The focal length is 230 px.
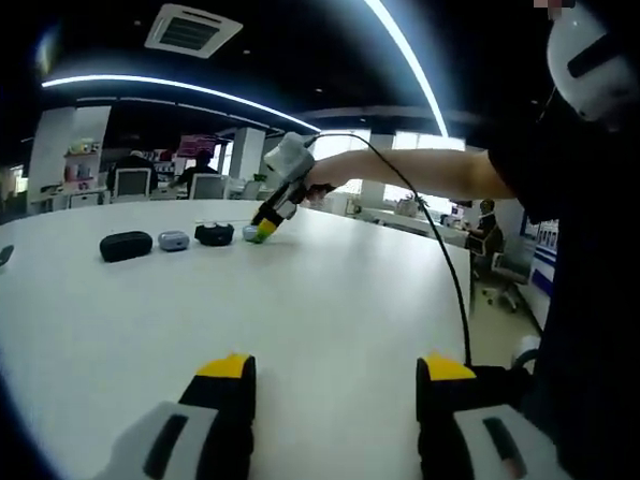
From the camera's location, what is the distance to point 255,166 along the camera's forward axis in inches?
256.32

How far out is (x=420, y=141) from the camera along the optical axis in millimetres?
4416

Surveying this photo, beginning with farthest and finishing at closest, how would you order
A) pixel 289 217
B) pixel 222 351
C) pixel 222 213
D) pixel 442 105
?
pixel 442 105 → pixel 222 213 → pixel 289 217 → pixel 222 351

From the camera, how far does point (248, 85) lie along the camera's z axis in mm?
3293

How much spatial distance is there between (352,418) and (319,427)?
0.78 inches

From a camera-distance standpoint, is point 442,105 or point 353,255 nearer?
point 353,255

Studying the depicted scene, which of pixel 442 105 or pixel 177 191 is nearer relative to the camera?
pixel 177 191

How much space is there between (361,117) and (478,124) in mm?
2640

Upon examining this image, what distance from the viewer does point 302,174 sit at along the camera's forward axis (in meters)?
0.393

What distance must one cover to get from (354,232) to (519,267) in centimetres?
284.0

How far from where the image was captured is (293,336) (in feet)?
0.537

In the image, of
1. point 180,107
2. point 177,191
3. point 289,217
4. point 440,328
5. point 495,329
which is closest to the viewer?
point 440,328

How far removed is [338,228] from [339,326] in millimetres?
534

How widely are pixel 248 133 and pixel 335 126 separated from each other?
8.485 feet

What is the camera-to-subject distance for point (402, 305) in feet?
0.791

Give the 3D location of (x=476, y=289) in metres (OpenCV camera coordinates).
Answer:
(2.178, 0.669, 2.563)

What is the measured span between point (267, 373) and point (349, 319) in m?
0.100

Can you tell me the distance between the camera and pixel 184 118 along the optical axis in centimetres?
469.8

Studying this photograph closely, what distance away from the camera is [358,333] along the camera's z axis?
0.589 feet

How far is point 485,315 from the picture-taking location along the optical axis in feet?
5.988

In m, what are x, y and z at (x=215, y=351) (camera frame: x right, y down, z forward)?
(-0.073, 0.074, 0.129)

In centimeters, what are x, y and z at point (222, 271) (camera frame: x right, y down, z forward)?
(-12.1, 3.7, 26.2)

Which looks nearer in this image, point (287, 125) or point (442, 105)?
point (442, 105)
